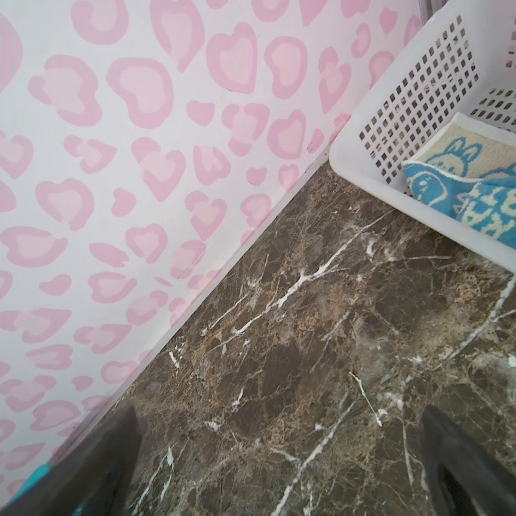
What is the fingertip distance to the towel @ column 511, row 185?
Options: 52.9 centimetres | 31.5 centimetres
31.5 centimetres
